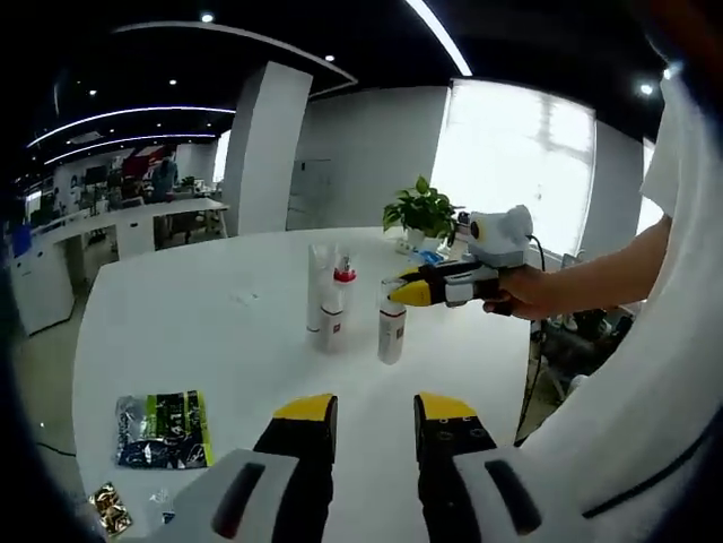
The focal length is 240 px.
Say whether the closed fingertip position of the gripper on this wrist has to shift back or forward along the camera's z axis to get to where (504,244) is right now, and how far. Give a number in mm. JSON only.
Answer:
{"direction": "forward", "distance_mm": 121}

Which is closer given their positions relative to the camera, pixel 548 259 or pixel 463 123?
pixel 548 259

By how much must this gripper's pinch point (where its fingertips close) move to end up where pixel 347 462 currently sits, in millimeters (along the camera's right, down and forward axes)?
(-26, 151, 95)

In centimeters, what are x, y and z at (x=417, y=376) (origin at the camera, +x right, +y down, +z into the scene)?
(7.7, 15.2, 38.2)

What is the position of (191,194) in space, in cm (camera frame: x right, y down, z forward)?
(-264.4, -135.1, 255.9)

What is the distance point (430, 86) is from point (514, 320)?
2868 millimetres

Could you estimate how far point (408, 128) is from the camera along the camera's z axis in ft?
7.76

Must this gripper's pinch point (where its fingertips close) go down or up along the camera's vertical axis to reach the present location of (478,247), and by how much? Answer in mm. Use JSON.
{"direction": "up", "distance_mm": 99}

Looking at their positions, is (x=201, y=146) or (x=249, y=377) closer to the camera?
(x=249, y=377)

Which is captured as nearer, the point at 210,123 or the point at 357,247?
the point at 357,247

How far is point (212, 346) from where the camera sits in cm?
33.7

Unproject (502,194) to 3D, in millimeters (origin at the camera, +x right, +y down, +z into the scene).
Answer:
(1315, -935, 2035)

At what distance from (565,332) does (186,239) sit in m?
4.06

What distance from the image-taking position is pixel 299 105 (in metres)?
2.20

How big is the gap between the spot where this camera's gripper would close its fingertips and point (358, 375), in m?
0.26

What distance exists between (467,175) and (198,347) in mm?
2610

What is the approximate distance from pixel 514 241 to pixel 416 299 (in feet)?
0.45

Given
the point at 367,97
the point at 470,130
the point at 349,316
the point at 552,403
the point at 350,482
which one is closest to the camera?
the point at 350,482

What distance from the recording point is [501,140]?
1.88 metres

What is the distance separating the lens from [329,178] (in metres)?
3.12

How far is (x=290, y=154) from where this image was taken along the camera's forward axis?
97.68 inches

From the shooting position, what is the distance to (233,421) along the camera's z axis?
22.8 cm

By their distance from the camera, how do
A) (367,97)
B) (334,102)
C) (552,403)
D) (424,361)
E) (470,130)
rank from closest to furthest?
(424,361) → (552,403) → (470,130) → (367,97) → (334,102)

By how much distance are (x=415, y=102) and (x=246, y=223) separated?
2.48m

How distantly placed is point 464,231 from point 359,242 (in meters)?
0.52

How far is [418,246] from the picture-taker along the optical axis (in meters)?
1.09

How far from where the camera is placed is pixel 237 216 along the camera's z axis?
7.667 ft
